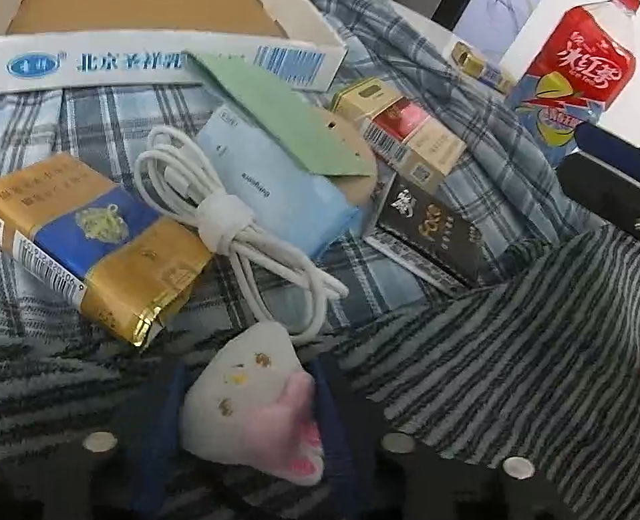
[INFO] depth to the striped cloth at (516, 343): 18.2 cm
[INFO] lens-to-spot at (58, 261) distance: 11.4 cm
[INFO] the small white plush toy at (241, 402) z-depth: 10.0 cm
